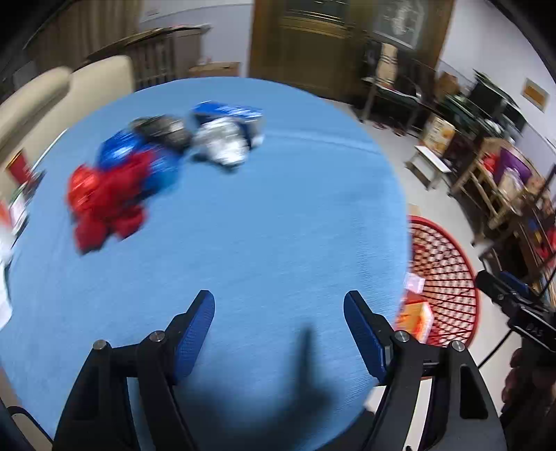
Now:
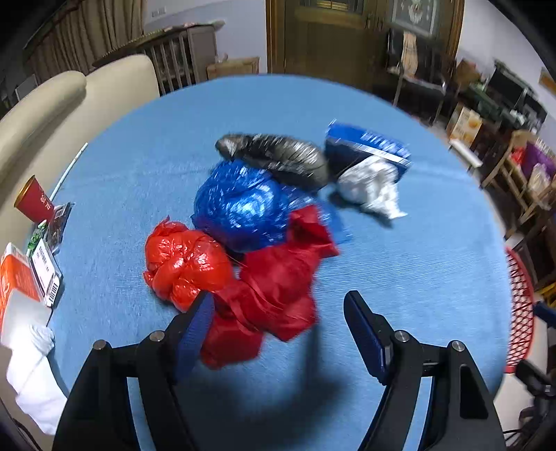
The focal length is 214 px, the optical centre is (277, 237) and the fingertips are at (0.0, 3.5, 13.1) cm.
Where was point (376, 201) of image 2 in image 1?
[219, 154]
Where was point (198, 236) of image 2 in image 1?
[92, 173]
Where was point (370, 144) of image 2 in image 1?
[221, 112]
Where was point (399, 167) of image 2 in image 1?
[243, 124]
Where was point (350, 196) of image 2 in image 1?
[200, 151]
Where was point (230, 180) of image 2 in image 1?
[115, 139]
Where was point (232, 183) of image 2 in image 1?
[115, 141]
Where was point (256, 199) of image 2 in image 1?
[122, 148]
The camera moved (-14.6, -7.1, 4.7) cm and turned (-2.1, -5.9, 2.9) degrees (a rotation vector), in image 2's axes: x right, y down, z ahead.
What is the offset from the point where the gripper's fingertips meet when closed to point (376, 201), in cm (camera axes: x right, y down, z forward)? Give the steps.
Same point in image 1: (219, 154)
Lens distortion: too large to triangulate
Depth ≈ 18.7 cm
Right of the camera ≈ 9.5 cm
Down from the camera ≈ -3.5 cm
From the fingertips = (right, down, depth) - fingertips = (9.5, -3.5, 18.7) - (0.0, 3.5, 13.1) = (9.5, -7.0, 5.6) cm
Between the fingers? no
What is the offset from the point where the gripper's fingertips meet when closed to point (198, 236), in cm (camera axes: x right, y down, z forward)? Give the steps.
Same point in image 1: (92, 173)
Lens distortion: too large to triangulate
Depth ≈ 13.7 cm
Right of the camera ≈ -5.3 cm
Down from the camera ≈ -0.1 cm
From the fingertips = (right, down, depth) - fingertips = (-5.3, -0.1, 13.7) - (0.0, 3.5, 13.1) = (-5.3, -3.6, 0.6) cm
Between the fingers? no
